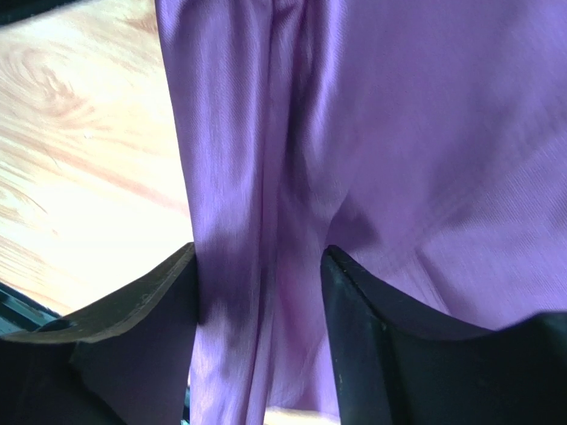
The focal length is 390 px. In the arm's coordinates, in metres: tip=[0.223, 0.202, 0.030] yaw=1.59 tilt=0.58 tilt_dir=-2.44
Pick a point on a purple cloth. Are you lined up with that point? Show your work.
Purple cloth: at (416, 124)
Going straight down, the gripper lands at: (260, 250)
Offset right in the picture ≈ 0.049 m
Offset up in the picture ≈ 0.048 m
Picture right, in the arm's axes = (cos(yaw), sin(yaw)) = (cos(1.59), sin(1.59)) = (-0.019, 1.000)
Picture up, in the arm's axes = (-sin(yaw), cos(yaw)) = (-1.000, -0.019)
Move = offset right × picture right + offset up × picture up = 0.049 × (-0.019, 1.000) + 0.048 × (-1.000, -0.019) = (-0.049, 0.048) m
Goal = tip + move = (0.223, 0.202) + (-0.049, 0.048) = (0.174, 0.250) m
Length of the move = √((-0.049)² + 0.048²) = 0.069 m
Lined up (within 0.02 m)? 0.069 ≥ 0.02, so no
